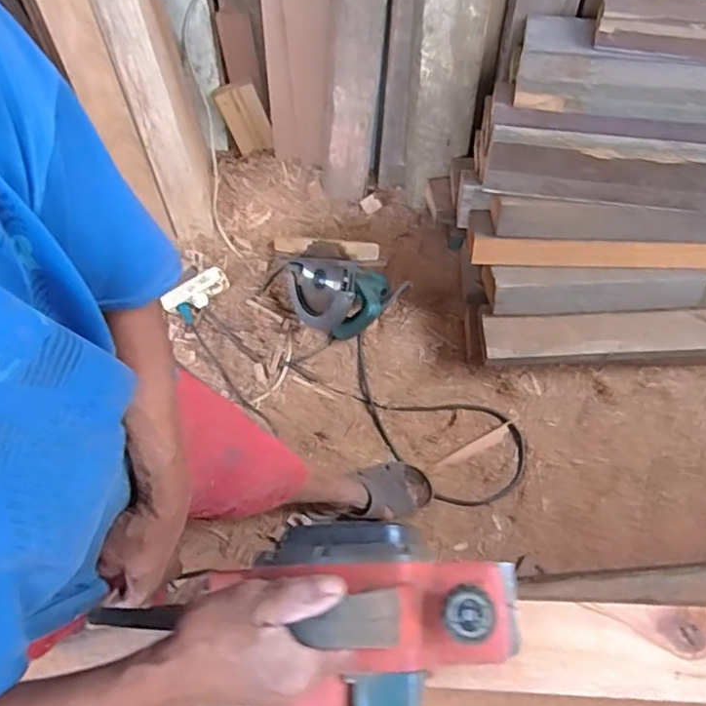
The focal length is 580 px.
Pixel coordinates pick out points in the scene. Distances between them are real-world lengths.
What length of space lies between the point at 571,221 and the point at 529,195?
0.115m

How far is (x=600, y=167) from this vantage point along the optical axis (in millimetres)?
1022

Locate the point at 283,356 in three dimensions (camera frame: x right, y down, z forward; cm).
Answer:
(-16.0, 0.6, 135.0)

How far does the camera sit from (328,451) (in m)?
1.311

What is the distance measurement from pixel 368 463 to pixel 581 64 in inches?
36.08

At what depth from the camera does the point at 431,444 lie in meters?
1.314

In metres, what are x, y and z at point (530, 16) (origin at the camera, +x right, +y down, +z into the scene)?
(0.360, -0.680, 1.140)

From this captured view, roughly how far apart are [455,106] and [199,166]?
627mm

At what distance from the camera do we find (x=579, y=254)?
1162mm

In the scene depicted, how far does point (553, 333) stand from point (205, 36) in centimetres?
108.8

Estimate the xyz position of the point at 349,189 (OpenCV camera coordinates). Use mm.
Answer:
(-7, -402, 1417)

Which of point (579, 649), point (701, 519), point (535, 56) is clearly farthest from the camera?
point (701, 519)

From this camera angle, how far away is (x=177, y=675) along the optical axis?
0.376m

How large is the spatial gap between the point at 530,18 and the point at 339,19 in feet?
1.290

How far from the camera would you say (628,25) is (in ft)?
3.426

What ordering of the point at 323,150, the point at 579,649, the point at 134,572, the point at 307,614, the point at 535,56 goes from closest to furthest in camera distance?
the point at 307,614 → the point at 579,649 → the point at 134,572 → the point at 535,56 → the point at 323,150

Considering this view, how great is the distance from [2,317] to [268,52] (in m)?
1.336

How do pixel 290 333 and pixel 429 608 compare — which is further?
pixel 290 333

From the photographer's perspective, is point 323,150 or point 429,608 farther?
point 323,150

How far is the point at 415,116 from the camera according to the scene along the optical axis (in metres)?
1.283

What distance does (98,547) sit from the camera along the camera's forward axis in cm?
56.5

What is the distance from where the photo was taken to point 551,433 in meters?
1.291
